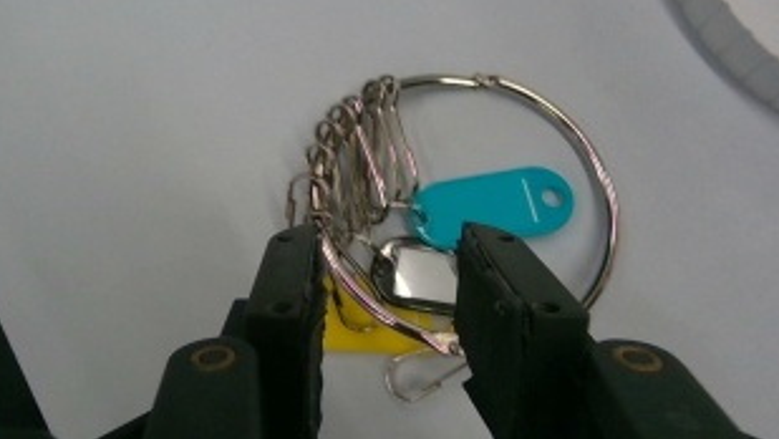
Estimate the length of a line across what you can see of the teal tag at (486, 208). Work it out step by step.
Real size ~ 4.7 cm
Opposite edges: (412, 220), (569, 195)
Apparent size = sqrt((569 - 412)**2 + (220 - 195)**2) = 159 px
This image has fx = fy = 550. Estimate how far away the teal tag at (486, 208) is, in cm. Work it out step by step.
Distance = focal length * real size / apparent size = 550 * 4.7 / 159 = 16.3 cm
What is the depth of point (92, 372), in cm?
17.3
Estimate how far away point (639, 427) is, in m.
0.06
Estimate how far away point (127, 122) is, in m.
0.18
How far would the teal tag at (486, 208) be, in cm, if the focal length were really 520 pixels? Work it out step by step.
Distance = focal length * real size / apparent size = 520 * 4.7 / 159 = 15.4 cm
